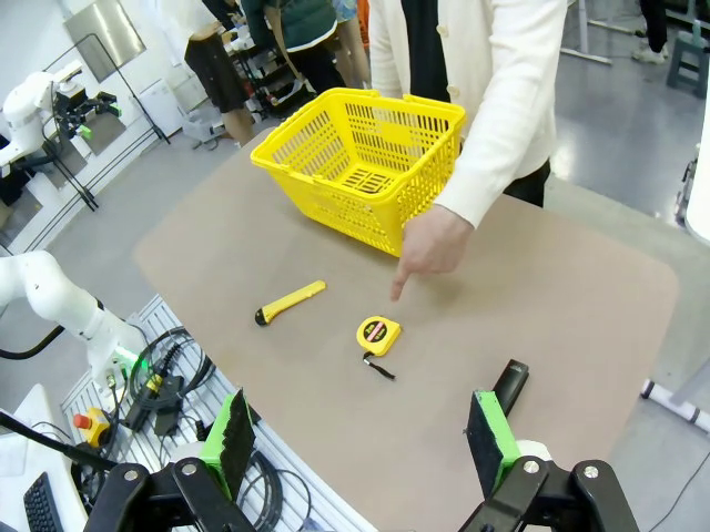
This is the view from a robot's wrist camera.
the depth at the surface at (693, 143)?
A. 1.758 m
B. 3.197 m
A.
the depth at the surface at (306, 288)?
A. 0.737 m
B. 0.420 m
A.
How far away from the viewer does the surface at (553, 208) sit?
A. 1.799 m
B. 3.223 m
A.
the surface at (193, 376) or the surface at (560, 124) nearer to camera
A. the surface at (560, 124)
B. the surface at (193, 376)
B.
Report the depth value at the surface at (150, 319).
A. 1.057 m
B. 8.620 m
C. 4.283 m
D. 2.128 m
A.
